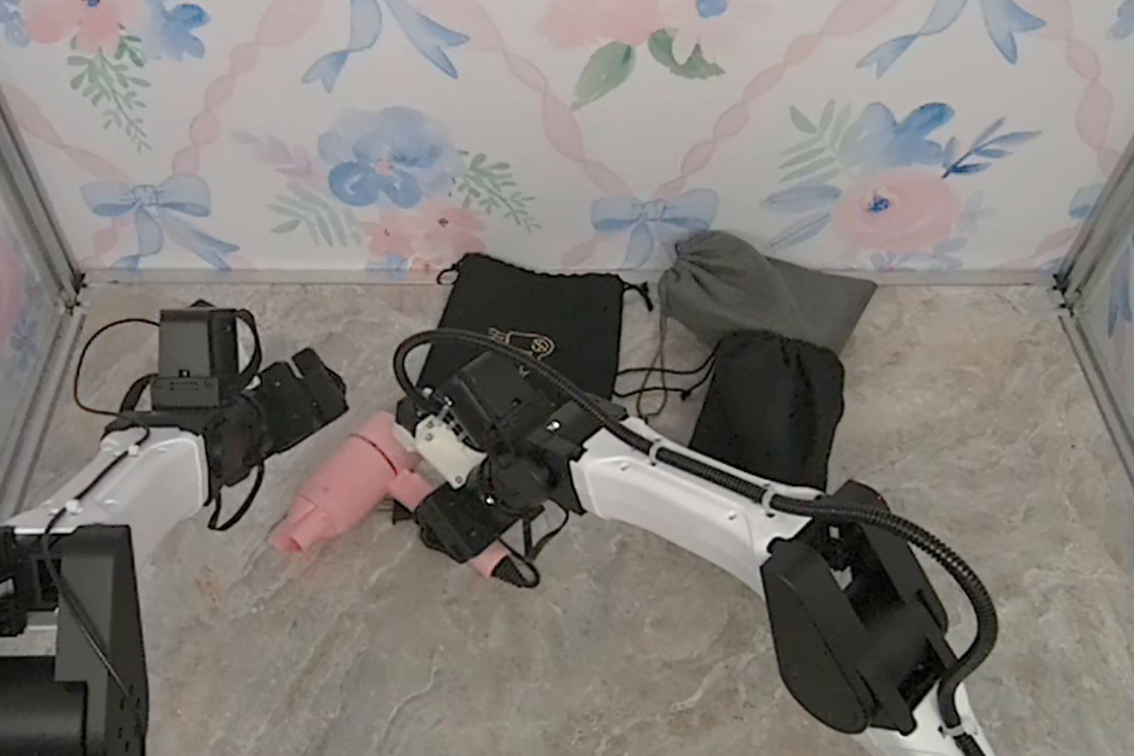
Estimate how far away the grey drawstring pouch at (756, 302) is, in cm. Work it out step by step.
Edges: (665, 272), (848, 333)
Real size ≈ 20.7 cm
Size in pixels = √((848 - 665)² + (333 - 272)²) = 193 px
Focal length ≈ 1060 px
Depth = focal length · real size / size in pixels = 1060 · 20.7 / 193 = 113.7 cm
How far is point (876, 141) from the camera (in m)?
1.13
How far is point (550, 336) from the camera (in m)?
1.17
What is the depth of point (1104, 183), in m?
1.16
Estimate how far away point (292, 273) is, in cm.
124.8
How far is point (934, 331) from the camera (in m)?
1.19
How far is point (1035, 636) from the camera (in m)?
0.96
